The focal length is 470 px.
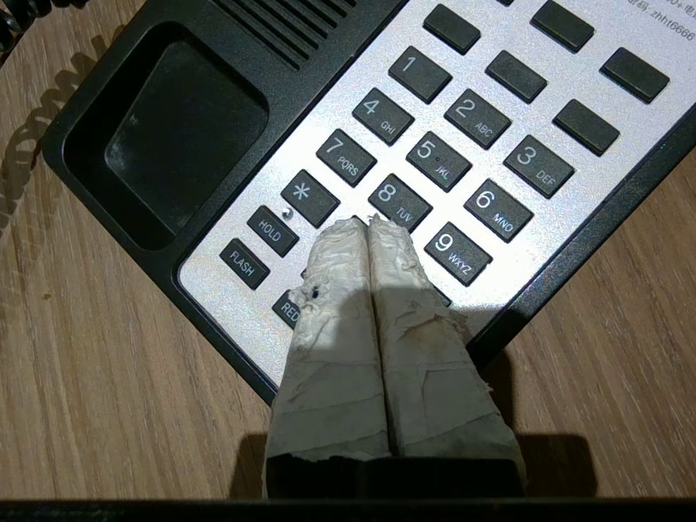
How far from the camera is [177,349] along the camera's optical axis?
16.7 cm

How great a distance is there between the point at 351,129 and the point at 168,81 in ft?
0.224

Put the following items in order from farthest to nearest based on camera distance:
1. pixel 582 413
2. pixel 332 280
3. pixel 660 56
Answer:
pixel 582 413, pixel 660 56, pixel 332 280

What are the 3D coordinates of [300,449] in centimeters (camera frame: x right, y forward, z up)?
(-0.7, 6.8, -2.7)

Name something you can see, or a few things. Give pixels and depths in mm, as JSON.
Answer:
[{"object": "keys", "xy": [438, 159], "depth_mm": 124}]

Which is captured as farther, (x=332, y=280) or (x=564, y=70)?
(x=564, y=70)

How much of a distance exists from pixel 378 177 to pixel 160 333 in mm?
99

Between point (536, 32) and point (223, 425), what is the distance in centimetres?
15.3

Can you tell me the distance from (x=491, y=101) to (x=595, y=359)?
0.090 m

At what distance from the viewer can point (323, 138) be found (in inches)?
5.19

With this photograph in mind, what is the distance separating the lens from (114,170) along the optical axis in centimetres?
15.9

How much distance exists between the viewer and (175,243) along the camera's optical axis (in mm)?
139

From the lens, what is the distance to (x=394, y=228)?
0.112m

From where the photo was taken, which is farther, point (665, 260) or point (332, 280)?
point (665, 260)

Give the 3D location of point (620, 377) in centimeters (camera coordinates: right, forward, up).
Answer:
(8.6, 15.3, -3.7)

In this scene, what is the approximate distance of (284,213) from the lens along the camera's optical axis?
0.132 metres

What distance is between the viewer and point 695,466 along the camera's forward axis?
147mm

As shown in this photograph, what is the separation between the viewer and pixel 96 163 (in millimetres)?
157
